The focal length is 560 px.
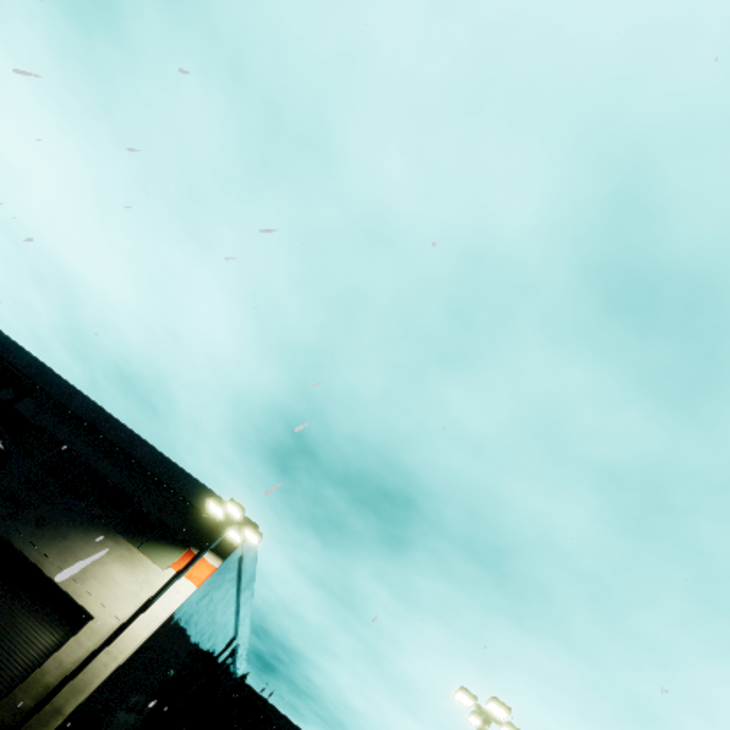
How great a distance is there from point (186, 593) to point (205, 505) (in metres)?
3.85

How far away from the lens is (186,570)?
18932 mm

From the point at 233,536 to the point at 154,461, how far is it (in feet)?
17.2

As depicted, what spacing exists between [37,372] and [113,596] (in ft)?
38.9

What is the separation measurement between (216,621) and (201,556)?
7.74m

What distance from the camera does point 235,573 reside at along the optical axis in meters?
23.8

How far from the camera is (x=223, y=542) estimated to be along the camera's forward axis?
21716mm

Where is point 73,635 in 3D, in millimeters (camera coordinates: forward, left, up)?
(18282, 10237, -9620)

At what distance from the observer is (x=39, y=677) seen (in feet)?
56.3

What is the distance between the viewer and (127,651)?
59.3 feet

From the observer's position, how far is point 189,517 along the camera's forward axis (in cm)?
2246

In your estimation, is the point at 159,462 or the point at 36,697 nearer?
the point at 36,697

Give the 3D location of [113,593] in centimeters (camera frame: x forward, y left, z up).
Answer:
(1964, 936, -866)

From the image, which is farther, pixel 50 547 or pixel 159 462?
pixel 159 462

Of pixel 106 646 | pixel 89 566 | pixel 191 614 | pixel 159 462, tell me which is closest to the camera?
pixel 106 646

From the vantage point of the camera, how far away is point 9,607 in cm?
1888

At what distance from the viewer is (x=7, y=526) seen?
20.7 metres

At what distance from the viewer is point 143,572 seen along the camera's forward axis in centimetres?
2042

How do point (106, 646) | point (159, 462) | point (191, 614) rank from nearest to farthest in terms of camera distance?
point (106, 646) → point (191, 614) → point (159, 462)

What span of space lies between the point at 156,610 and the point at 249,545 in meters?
4.51

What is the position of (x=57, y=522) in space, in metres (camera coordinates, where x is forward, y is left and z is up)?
(21.21, 12.12, -6.46)

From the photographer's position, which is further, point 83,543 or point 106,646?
point 83,543

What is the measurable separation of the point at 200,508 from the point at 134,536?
2694 mm
